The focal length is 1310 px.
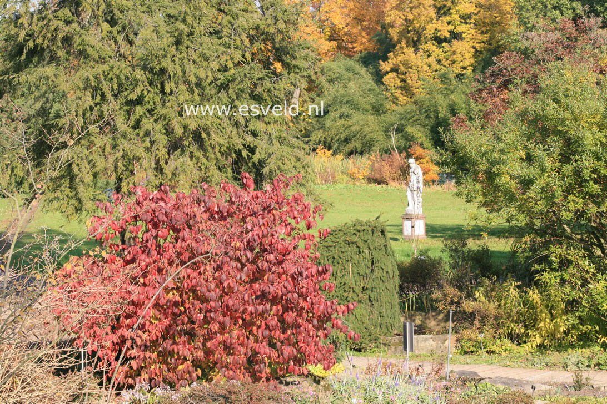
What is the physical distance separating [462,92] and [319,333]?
6075 cm

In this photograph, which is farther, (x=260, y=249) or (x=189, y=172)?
(x=189, y=172)

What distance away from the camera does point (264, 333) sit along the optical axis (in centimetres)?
993

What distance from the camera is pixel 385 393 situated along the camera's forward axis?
32.5 ft

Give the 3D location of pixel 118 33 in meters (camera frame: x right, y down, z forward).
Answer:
(-3.67, -3.34, 26.00)

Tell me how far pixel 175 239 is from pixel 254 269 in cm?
88

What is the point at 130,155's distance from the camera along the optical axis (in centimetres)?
2447

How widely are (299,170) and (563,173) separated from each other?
645 inches

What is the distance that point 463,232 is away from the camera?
37.1 meters

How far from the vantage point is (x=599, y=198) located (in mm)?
14367

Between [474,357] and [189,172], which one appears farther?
[189,172]

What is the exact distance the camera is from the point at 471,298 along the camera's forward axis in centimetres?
1698

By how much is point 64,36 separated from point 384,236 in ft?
38.6

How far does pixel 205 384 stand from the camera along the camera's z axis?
10.0 meters

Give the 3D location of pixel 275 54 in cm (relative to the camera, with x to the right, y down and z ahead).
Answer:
(-66, -356, 3167)

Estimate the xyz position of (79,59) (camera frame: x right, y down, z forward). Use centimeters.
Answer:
(-440, -282, 2584)

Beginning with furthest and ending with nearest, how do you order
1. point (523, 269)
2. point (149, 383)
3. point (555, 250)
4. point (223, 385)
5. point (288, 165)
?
point (288, 165) → point (523, 269) → point (555, 250) → point (149, 383) → point (223, 385)

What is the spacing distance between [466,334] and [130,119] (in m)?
10.8

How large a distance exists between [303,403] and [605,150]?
5630 mm

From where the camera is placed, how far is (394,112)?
258 ft

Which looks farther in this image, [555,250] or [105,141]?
[105,141]

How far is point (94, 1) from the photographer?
24.8 m

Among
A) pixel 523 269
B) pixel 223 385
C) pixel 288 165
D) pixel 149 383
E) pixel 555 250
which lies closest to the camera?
pixel 223 385
